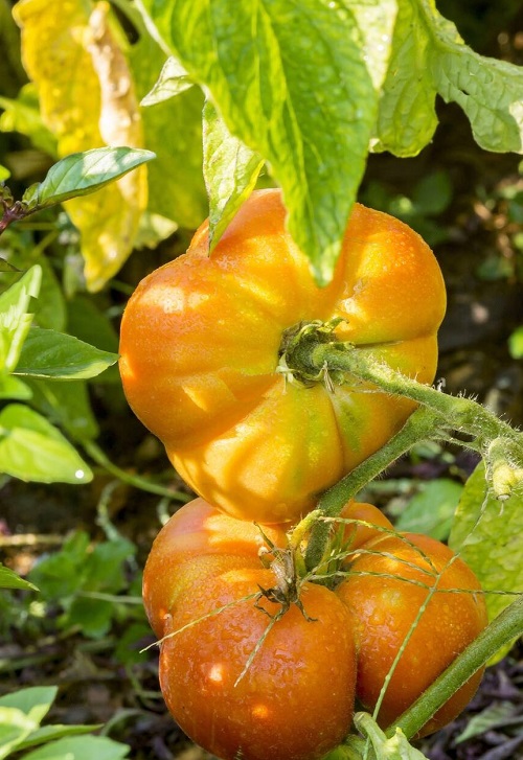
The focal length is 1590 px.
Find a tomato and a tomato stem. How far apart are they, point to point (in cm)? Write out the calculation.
Tomato: at (242, 343), depth ~ 46.4 cm
Tomato stem: at (364, 477), depth ~ 47.5 cm
Difference in the image plane ~ 5.4 cm
Depth difference = 47.5 - 46.4 = 1.1 cm
Straight-line distance = sqrt(difference in the image plane**2 + depth difference**2) = sqrt(5.4**2 + 1.1**2) = 5.5 cm
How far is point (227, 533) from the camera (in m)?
0.505
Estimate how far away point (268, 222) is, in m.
0.476
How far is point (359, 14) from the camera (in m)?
0.402
